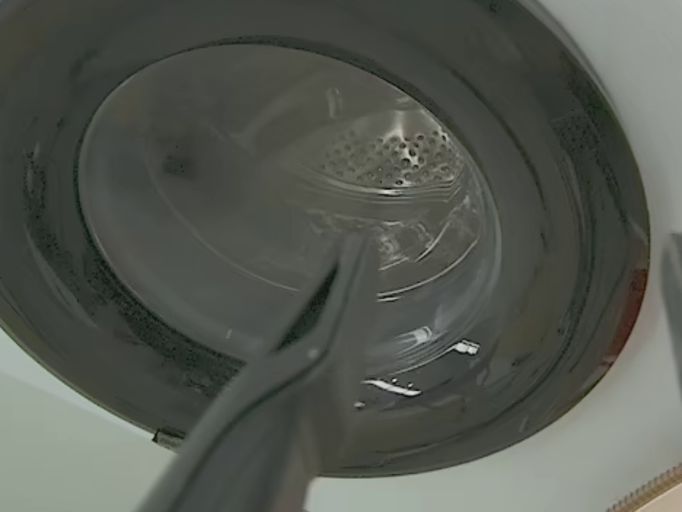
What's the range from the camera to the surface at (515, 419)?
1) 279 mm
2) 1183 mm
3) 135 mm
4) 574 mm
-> 4
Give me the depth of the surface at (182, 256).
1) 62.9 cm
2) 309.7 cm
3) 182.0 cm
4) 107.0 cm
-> 1
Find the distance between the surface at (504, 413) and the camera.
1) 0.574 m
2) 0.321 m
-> 1
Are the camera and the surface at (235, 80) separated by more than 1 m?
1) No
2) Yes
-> 1
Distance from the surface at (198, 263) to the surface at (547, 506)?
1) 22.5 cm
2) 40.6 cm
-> 2
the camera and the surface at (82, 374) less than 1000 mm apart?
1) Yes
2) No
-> 1
